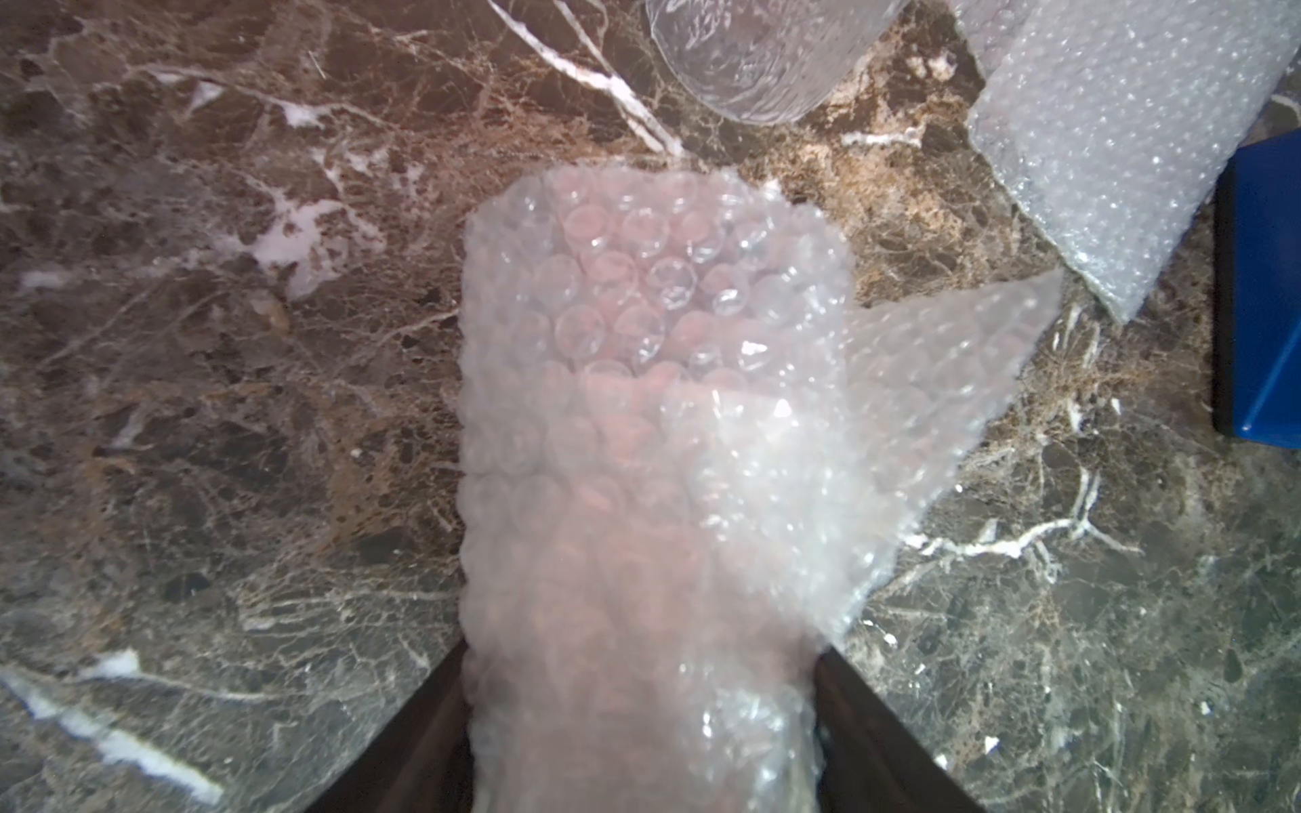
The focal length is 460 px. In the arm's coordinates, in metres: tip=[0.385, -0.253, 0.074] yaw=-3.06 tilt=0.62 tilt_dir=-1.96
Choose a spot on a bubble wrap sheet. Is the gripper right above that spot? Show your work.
Bubble wrap sheet: at (1127, 89)
Where the gripper would land: (584, 571)
Gap right in the picture ≈ 0.260 m
Gap up in the picture ≈ 0.196 m
Picture right, in the arm's axes = (cos(yaw), sin(yaw)) = (cos(-3.06), sin(-3.06)) = (-0.997, -0.082)
Picture up, in the arm's axes = (-sin(yaw), cos(yaw)) = (0.082, -0.997)
Move = gap right · picture right + gap up · picture up = 0.260 · (-0.997, -0.082) + 0.196 · (0.082, -0.997) = (-0.243, -0.217) m
Target = tip + move = (0.385, -0.253) + (-0.243, -0.217) = (0.142, -0.470) m
Distance to move = √((-0.243)² + (-0.217)²) = 0.326 m
Lined up (within 0.02 m)? 0.326 ≥ 0.02, so no
